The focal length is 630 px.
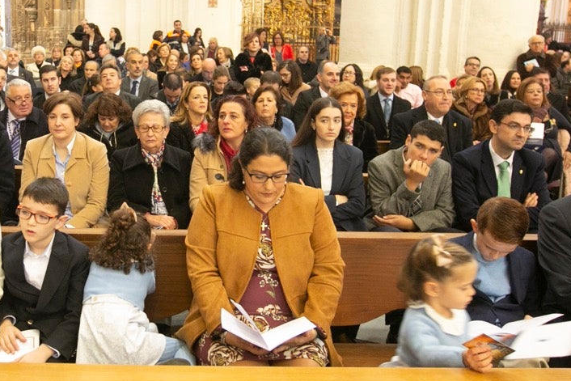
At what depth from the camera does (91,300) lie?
8.47ft

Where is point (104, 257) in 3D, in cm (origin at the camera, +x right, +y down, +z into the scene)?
(-79, 29, 266)

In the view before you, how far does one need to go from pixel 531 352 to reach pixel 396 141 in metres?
3.73

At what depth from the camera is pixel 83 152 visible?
394 cm

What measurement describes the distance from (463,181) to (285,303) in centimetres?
183

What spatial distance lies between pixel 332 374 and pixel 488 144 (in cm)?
276

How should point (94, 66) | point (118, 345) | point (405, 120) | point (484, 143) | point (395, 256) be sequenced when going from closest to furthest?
point (118, 345), point (395, 256), point (484, 143), point (405, 120), point (94, 66)

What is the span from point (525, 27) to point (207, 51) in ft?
16.9

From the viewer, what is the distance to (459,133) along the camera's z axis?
17.3ft

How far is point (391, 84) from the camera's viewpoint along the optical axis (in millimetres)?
6235

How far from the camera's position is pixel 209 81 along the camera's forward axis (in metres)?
7.54

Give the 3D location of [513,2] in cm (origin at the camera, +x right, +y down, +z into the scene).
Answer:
(264, -227, 799)

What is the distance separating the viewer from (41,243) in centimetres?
262

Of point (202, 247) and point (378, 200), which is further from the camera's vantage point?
point (378, 200)

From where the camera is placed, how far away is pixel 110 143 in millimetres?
4677

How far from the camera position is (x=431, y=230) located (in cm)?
412

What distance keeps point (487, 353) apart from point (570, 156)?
3.89m

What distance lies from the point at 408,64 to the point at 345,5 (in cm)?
121

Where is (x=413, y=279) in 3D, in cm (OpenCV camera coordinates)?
(44, 32, 246)

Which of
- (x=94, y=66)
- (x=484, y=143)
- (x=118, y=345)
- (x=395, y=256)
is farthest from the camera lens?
(x=94, y=66)

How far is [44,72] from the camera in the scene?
667cm

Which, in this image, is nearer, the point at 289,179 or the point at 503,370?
the point at 503,370

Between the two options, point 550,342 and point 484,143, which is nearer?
point 550,342
